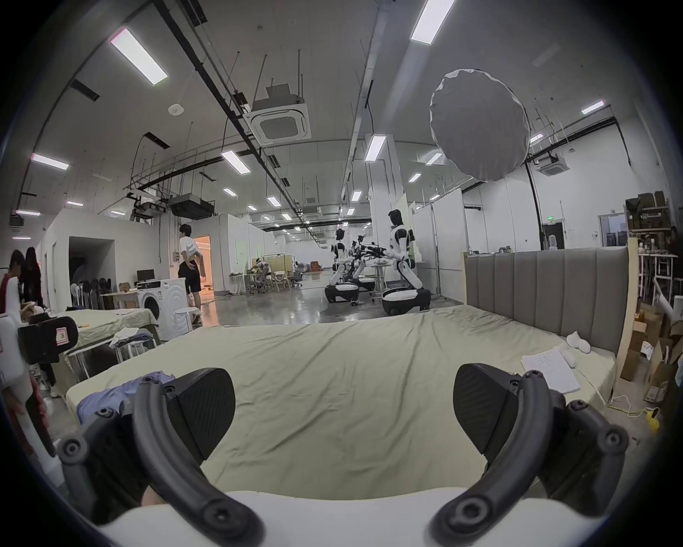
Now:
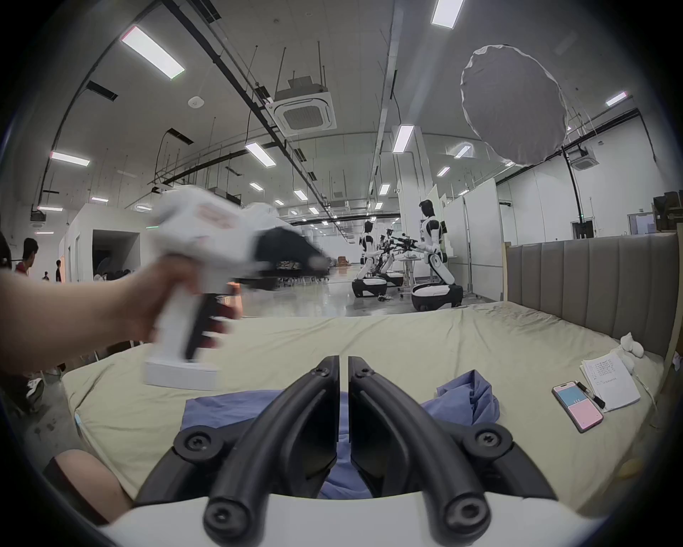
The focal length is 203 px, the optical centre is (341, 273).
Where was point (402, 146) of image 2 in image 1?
[374, 155]
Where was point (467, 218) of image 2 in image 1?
[435, 224]
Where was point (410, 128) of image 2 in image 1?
[383, 137]
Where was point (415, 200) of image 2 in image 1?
[385, 207]
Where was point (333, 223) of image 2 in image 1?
[305, 229]
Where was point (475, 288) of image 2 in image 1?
[443, 291]
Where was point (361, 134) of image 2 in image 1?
[335, 141]
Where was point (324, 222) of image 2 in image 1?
[297, 228]
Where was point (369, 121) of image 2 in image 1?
[343, 129]
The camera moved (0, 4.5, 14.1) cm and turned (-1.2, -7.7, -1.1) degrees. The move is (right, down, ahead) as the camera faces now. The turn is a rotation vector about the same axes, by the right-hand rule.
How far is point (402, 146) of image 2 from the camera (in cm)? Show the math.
Match in image 1: (374, 155)
Lens distortion: too large to triangulate
Estimated depth ~ 420.7 cm
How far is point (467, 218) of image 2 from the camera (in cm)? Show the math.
Match in image 1: (435, 224)
Lens distortion: too large to triangulate
Estimated depth ~ 304.8 cm
